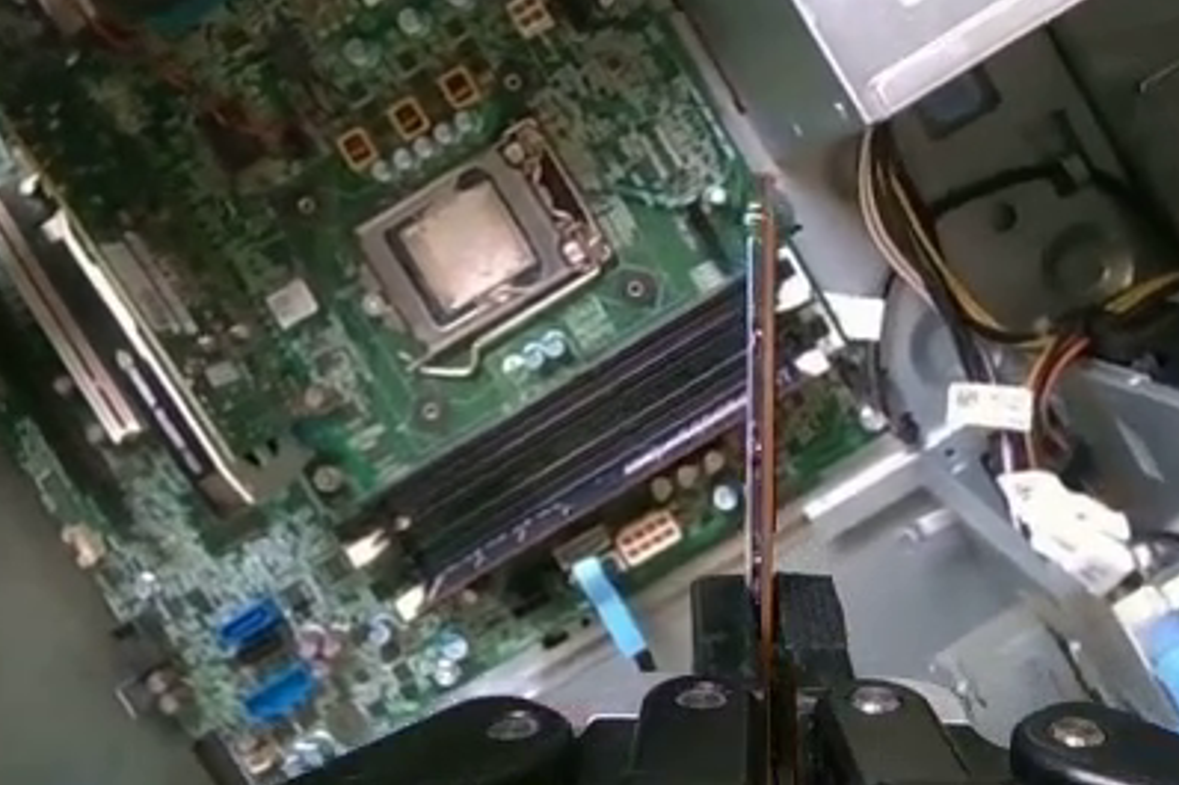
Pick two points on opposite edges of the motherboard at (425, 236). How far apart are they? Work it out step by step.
Real span: about 24.3 cm
Edge pixels: (7, 445), (704, 97)
Span in the image = sqrt((704 - 7)^2 + (445 - 97)^2) = 779 px
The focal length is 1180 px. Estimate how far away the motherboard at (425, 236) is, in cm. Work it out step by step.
Distance = focal length * real span / span in the image = 1180 * 24.3 / 779 = 36.8 cm
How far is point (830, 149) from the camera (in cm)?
37.8
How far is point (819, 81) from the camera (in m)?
0.25
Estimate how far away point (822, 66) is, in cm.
23.5
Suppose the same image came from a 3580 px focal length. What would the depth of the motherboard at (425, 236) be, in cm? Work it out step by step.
Distance = focal length * real span / span in the image = 3580 * 24.3 / 779 = 111.7 cm
